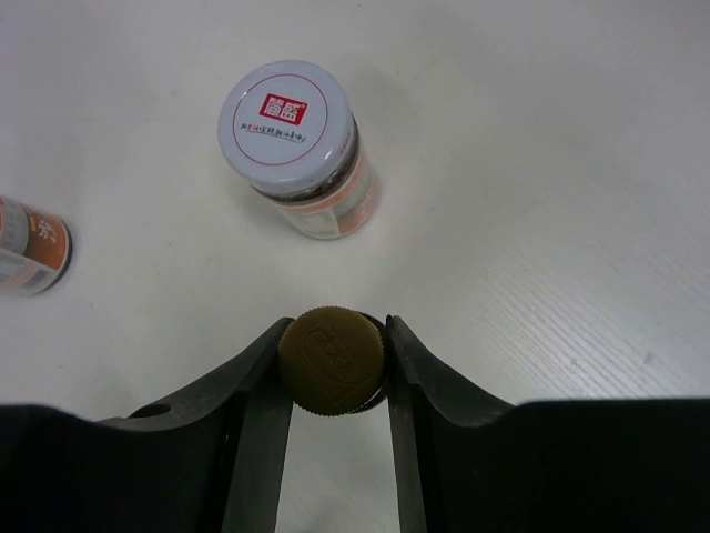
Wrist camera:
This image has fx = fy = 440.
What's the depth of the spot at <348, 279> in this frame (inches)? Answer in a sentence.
The distance from the camera to the spot at <348, 279> is 10.6 inches.

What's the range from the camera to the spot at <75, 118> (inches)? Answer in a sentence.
Relative to the camera, the spot at <75, 118> sits at a depth of 13.1 inches.

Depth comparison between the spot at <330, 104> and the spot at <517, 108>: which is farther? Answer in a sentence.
Of the spot at <330, 104> and the spot at <517, 108>, the one with the larger depth is the spot at <517, 108>.

